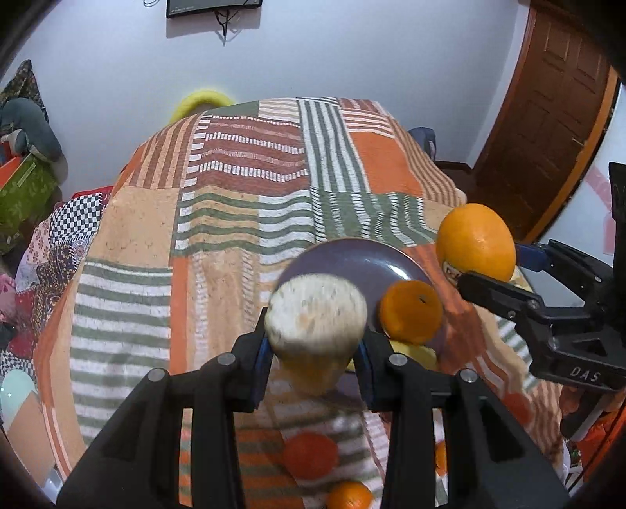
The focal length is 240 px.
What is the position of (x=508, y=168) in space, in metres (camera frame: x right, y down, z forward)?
(1.584, -0.687, 1.393)

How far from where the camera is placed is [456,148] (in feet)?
5.427

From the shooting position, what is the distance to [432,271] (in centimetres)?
29.5

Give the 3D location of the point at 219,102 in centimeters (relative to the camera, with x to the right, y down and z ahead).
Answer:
(-44.0, -69.4, 89.7)

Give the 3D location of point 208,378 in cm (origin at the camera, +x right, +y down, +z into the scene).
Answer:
(-3.4, 4.1, 6.5)

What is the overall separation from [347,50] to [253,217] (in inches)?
45.05

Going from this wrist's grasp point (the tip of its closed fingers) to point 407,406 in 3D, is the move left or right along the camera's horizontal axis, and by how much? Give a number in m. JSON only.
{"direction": "right", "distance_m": 0.027}

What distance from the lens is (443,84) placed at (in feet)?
3.720

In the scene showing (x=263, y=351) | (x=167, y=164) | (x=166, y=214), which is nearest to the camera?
(x=263, y=351)

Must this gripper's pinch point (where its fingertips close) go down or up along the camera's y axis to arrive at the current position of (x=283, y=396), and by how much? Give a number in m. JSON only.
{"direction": "down", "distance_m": 0.095}

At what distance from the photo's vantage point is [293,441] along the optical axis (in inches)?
5.78

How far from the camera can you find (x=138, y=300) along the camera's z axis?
0.701 ft

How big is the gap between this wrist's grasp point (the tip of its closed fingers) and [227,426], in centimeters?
8.5

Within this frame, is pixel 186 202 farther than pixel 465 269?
Yes

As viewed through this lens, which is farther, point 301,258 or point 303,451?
point 301,258

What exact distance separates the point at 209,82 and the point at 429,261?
1138 mm

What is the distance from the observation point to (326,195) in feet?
1.186

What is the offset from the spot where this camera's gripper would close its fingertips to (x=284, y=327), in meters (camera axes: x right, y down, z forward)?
(-0.011, -0.006, -0.042)

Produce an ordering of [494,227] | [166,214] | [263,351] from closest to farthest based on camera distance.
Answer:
[263,351] → [494,227] → [166,214]

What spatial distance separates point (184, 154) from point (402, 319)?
14.75 inches

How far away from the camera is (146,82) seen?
67.2 centimetres

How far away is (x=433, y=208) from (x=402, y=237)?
13.2 cm

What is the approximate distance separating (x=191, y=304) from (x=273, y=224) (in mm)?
148

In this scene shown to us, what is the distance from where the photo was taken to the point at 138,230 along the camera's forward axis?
250mm

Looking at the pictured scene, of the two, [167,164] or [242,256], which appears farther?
[167,164]

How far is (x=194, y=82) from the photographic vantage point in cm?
78.8

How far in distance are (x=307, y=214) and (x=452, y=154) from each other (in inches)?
78.45
